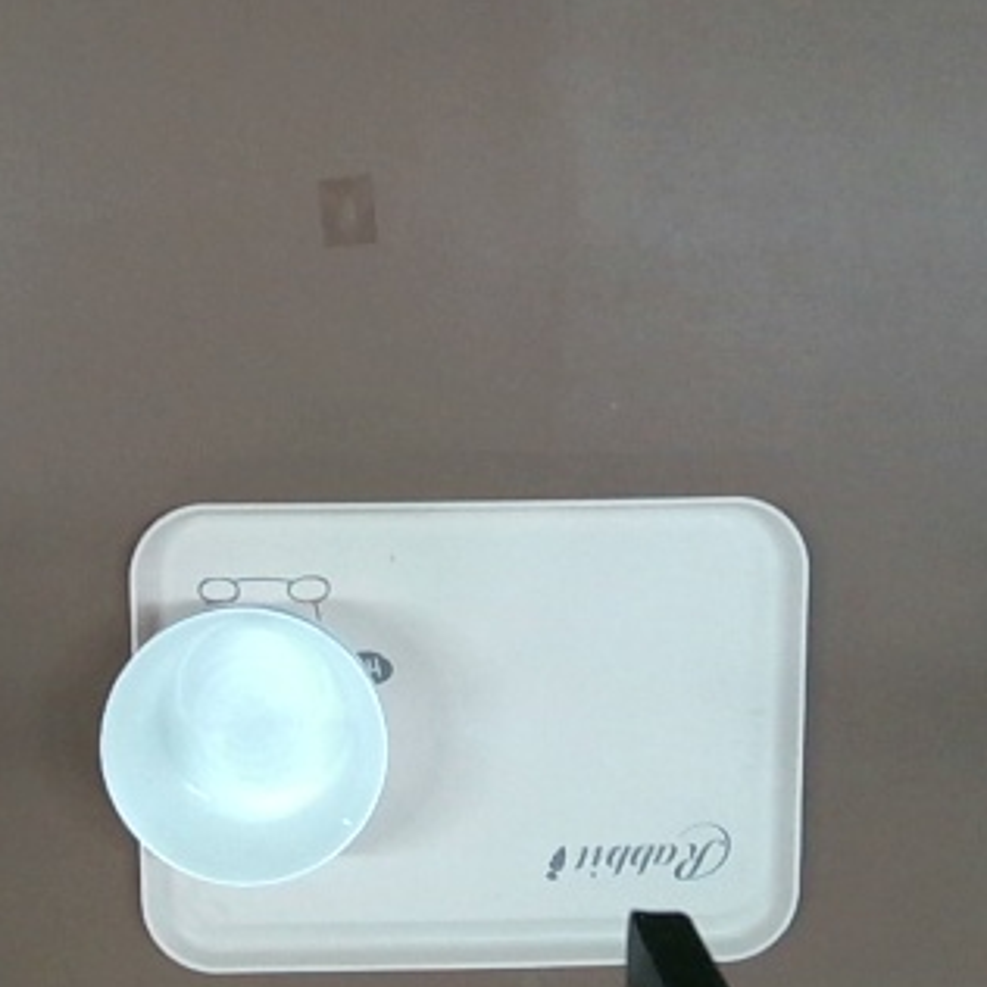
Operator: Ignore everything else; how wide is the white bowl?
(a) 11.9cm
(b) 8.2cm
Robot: (a)
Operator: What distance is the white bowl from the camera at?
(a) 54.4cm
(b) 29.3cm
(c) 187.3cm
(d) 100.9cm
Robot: (a)
